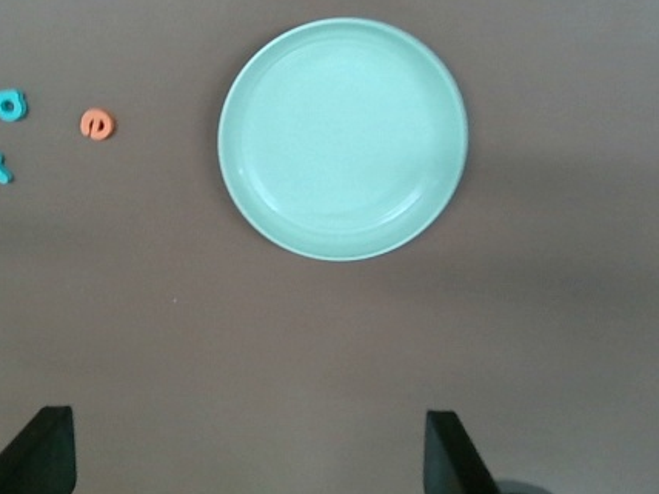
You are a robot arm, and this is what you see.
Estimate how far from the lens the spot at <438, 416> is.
14.7 cm
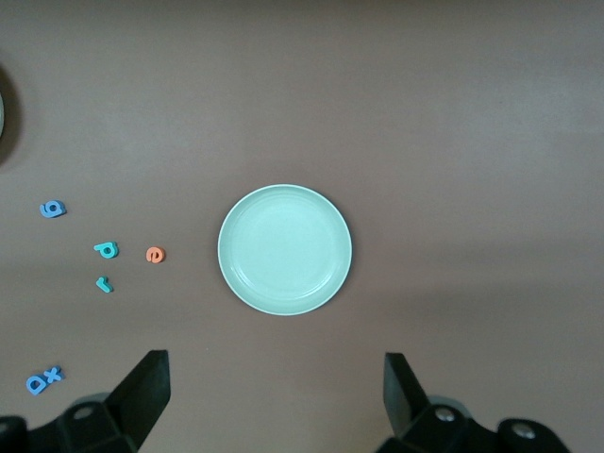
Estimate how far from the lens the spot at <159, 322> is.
59.2 cm
